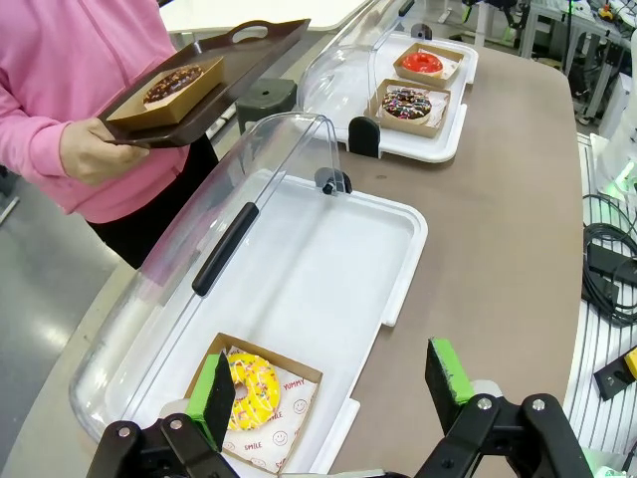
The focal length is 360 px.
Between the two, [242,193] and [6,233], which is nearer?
[242,193]

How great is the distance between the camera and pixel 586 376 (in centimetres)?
47.8

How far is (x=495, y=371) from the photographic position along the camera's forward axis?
38.8 centimetres

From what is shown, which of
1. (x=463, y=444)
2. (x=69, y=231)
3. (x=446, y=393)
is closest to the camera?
(x=463, y=444)

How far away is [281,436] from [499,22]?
344.3cm

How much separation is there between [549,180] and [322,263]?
1.406 feet

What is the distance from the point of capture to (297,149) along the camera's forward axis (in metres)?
0.384

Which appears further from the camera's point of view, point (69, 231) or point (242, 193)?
point (69, 231)

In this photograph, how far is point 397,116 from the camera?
24.31 inches

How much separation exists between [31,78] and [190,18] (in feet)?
3.792

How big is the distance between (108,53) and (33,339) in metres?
1.866

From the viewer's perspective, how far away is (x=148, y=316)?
29.0 centimetres

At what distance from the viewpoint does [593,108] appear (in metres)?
1.746

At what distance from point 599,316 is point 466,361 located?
38.3cm

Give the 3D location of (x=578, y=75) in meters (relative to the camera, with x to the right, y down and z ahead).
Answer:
(1.724, -1.110, 1.730)

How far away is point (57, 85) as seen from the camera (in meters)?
0.389

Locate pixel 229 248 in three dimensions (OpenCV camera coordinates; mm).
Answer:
(-75, 4, 302)

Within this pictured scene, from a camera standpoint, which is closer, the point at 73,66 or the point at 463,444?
the point at 463,444

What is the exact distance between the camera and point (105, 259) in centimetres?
175.4

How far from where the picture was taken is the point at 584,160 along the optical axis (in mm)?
742

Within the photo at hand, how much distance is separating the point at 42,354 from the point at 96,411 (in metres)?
1.819

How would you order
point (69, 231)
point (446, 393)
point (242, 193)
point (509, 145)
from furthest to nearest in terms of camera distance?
1. point (69, 231)
2. point (509, 145)
3. point (242, 193)
4. point (446, 393)

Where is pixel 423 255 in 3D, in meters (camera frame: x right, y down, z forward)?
(0.150, 0.017, 0.493)
